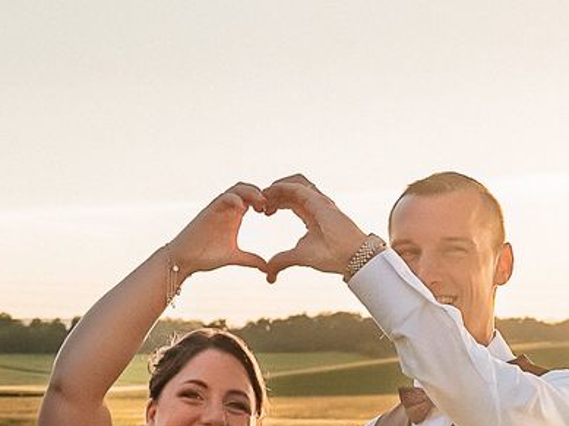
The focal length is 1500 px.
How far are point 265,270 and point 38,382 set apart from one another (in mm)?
22020

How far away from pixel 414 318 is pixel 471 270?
598 mm

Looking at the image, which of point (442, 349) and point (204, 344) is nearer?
point (442, 349)

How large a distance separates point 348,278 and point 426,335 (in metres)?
0.22

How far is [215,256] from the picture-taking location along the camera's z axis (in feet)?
11.5

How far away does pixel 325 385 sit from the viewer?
29.3 metres

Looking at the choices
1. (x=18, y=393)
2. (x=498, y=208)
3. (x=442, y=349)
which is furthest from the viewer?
(x=18, y=393)

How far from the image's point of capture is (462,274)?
3793mm

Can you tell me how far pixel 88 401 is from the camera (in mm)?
3500

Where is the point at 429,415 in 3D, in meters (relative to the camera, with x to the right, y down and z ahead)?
(0.38, 0.53, 3.93)

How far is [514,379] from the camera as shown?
11.2 feet

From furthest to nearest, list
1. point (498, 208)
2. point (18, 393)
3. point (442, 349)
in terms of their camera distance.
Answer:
point (18, 393)
point (498, 208)
point (442, 349)

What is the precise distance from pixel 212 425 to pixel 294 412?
19675 mm

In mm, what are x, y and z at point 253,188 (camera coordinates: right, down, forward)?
(-71, -57, 3469)

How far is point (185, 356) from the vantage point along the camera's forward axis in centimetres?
414

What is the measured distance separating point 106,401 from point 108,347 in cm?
24

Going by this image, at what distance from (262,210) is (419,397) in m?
0.79

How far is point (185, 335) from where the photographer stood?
423 centimetres

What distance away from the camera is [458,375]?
10.7 feet

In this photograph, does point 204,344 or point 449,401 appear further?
point 204,344

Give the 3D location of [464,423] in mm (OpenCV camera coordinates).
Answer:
(407, 477, 3372)

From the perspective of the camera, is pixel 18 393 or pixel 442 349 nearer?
pixel 442 349

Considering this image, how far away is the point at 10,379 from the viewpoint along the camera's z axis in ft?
82.7
